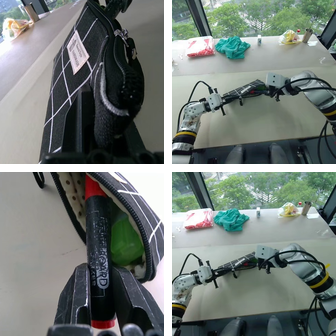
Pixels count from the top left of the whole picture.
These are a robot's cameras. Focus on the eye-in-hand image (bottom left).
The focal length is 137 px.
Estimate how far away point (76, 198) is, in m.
0.125
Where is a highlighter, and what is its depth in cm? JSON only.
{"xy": [126, 241], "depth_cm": 10.5}
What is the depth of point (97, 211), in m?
0.097
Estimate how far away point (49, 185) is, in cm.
16.8
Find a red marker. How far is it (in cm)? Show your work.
Location: (98, 253)
Opposite edges: (87, 252), (110, 251)
Span in pixels = √((110 − 87)² + (252 − 251)²) = 23 px
Real span ≈ 1.6 cm
Distance from the camera = focal length × real span / span in pixels = 137 × 1.6 / 23 = 9.5 cm
